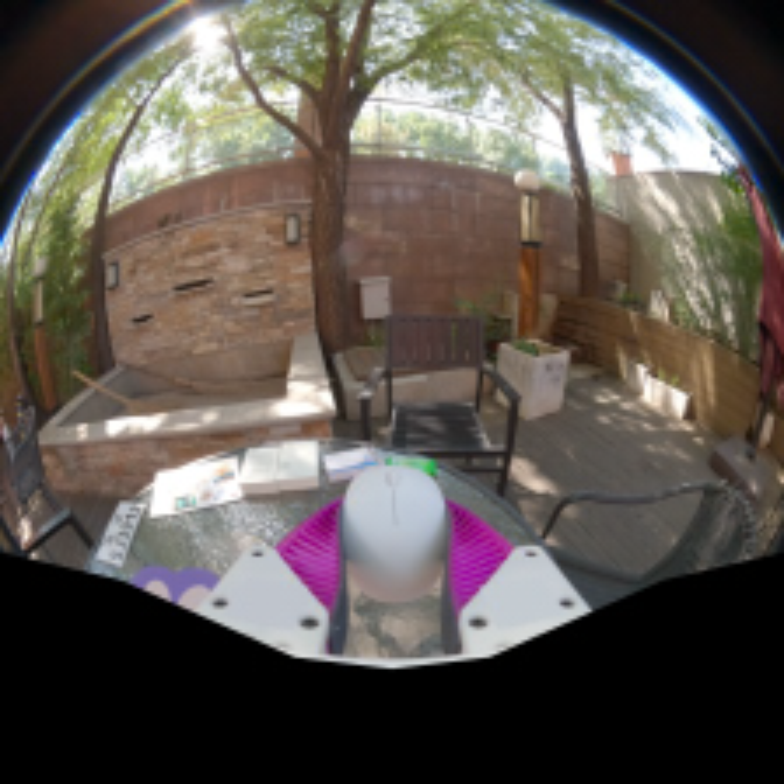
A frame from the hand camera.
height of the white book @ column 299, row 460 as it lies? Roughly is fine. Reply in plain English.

As it sits, the white book @ column 299, row 460 is 3 centimeters tall.

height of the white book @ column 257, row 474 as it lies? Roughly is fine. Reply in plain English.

The white book @ column 257, row 474 rises 3 centimeters from the table.

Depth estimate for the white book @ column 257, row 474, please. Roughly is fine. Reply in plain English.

Along the camera's viewing axis, the white book @ column 257, row 474 is 52 centimeters out.

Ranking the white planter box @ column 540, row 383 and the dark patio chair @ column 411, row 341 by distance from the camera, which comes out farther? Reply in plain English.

Between the white planter box @ column 540, row 383 and the dark patio chair @ column 411, row 341, the one lying at greater depth is the white planter box.

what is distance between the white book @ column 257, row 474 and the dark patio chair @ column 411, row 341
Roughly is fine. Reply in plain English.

The white book @ column 257, row 474 and the dark patio chair @ column 411, row 341 are 110 centimeters apart.

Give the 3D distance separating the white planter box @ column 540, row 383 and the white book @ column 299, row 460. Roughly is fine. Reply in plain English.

A string stretched from the white planter box @ column 540, row 383 to the white book @ column 299, row 460 would measure 211 centimeters.

